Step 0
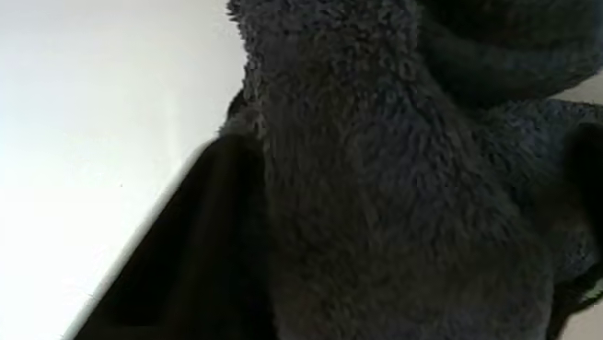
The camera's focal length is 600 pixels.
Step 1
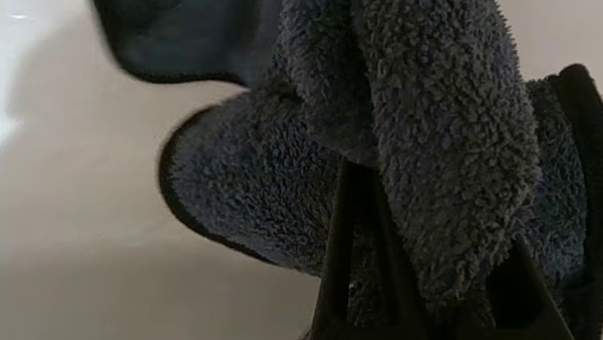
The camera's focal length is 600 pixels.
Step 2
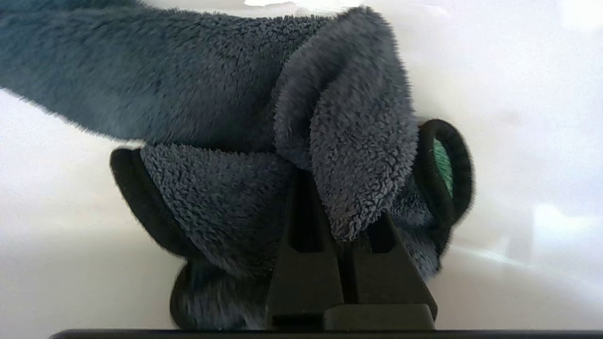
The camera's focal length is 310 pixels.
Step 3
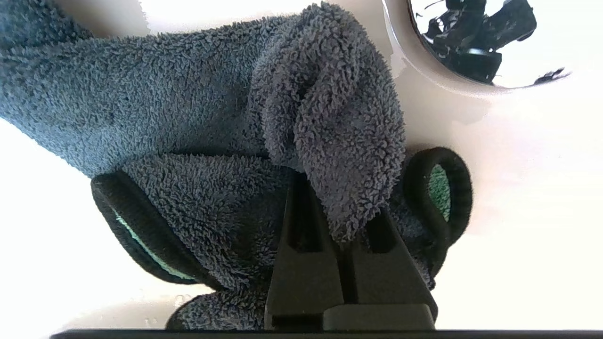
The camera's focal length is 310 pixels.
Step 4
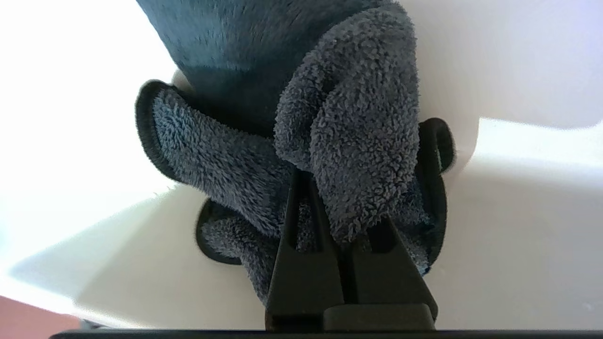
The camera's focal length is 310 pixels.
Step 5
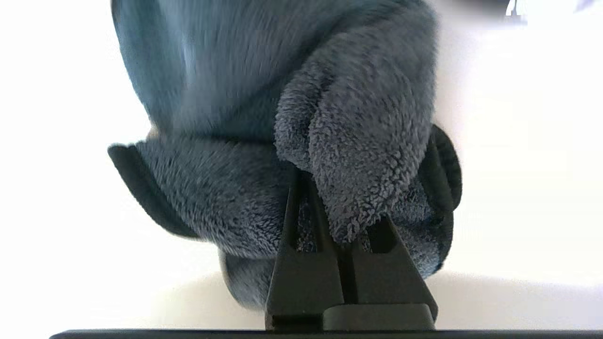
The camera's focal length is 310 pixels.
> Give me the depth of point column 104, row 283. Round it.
It's roughly 20 cm from the lens.
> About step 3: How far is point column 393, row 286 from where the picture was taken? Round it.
About 7 cm.
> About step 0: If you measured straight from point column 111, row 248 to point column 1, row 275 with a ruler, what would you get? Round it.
~4 cm
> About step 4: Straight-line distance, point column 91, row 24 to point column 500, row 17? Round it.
About 19 cm apart.
